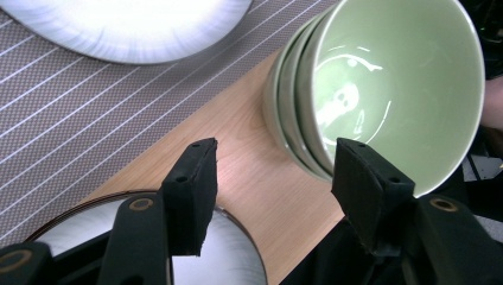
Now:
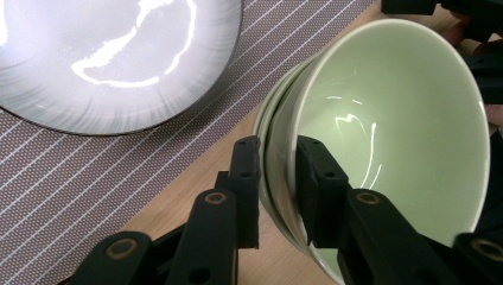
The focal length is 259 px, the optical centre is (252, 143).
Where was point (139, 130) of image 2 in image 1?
[158, 63]
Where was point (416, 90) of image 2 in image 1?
[409, 54]
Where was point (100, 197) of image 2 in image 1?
[104, 133]
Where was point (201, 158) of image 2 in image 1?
[207, 105]
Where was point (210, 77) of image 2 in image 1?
[228, 23]
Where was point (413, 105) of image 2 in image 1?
[403, 68]
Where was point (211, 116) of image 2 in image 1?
[220, 65]
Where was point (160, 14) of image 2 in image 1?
out of view
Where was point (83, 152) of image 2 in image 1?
[90, 85]
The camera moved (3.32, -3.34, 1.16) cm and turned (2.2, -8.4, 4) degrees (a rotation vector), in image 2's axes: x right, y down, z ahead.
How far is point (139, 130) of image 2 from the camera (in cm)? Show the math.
Same point in image 1: (158, 63)
Lens distortion: small
With the camera's turn undone = (158, 63) rotated by (-2.2, 8.4, -4) degrees = (195, 82)
Shift in x = 195 - 139 = 56 px
Pixels from centre = 195 - 252 = -57 px
Depth = (focal length × move right - pixels from centre × move ahead) / shift = (259 × 3.32 - (-57) × 1.16) / 56 = (859.88 - (-66.12)) / 56 = 926 / 56 = 16.5 cm
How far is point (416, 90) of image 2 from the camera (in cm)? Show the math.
Same point in image 1: (409, 54)
Lens distortion: small
With the camera's turn undone = (409, 54) rotated by (-2.2, 8.4, -4) degrees = (456, 43)
Shift in y = 43 - 90 = -47 px
Pixels from centre = 43 - 143 = -100 px
Depth = (focal length × move down - pixels from centre × move ahead) / shift = (259 × (-3.34) - (-100) × 1.16) / (-47) = (-865.06 - (-116)) / (-47) = -749.06 / (-47) = 15.9 cm
